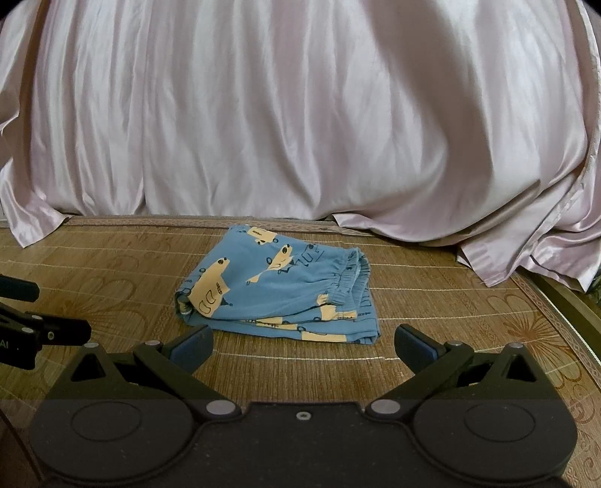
Where in the image do you see the bamboo mat, and how far from the camera (in cm)? (Use 'none' if it's out of view.) (113, 263), 39.4cm
Find the pants. Give the pixel, then the depth in cm. (Use 'none' if it's out of view.) (286, 289), 33.8cm
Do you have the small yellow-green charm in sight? no
What is the true 3D distance from the surface at (211, 143) to the draped sheet at (301, 113)? Give it in cm. (Use 'none' if it's out of view.) 19.1cm
